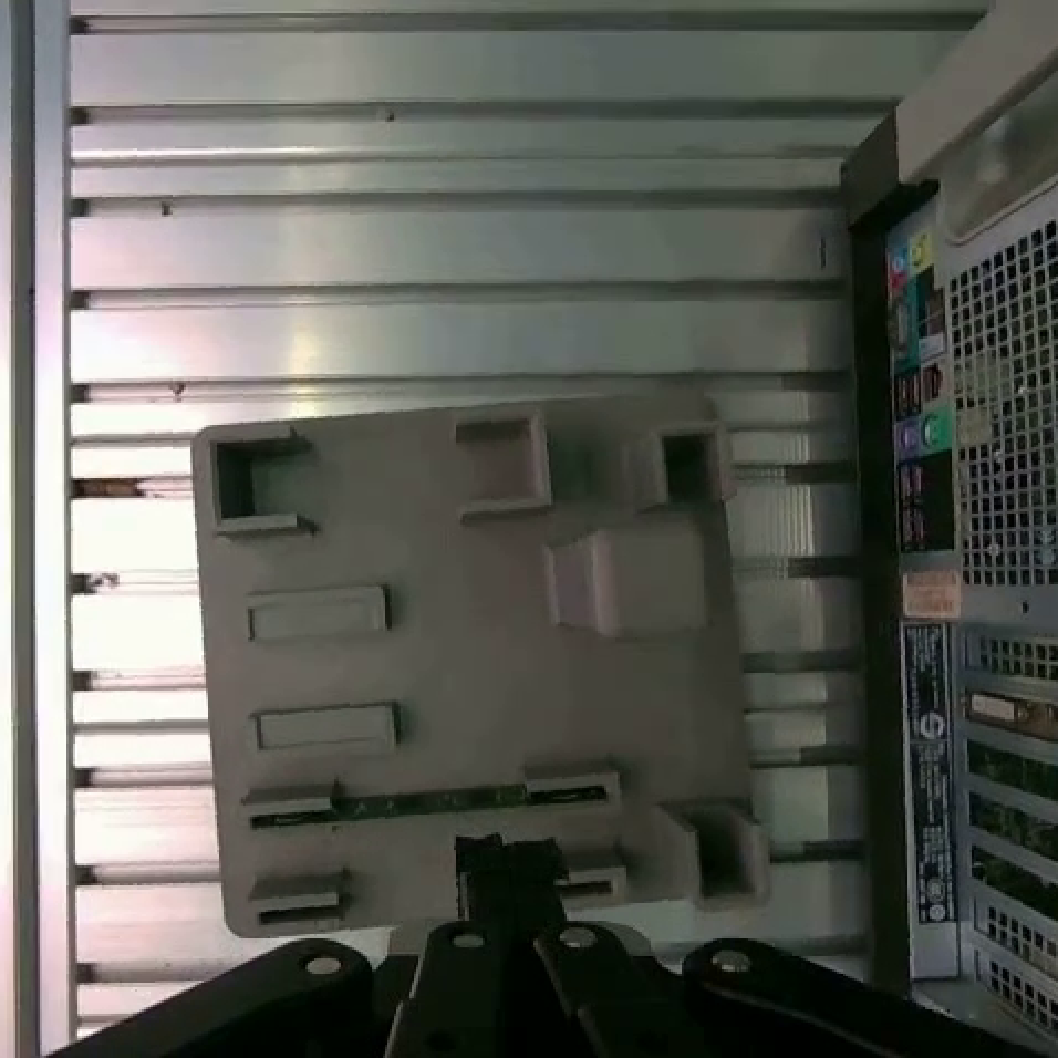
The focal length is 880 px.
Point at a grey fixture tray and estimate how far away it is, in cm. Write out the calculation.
Position in the image: (434, 642)
Edges: (207, 686), (738, 643)
Span in the image = sqrt((738 - 207)**2 + (686 - 643)**2) = 533 px
Real span ~ 21.7 cm
Depth = focal length * real span / span in the image = 880 * 21.7 / 533 = 35.8 cm
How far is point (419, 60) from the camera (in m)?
0.37
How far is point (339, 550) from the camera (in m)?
0.35
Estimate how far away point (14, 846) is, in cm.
35.3
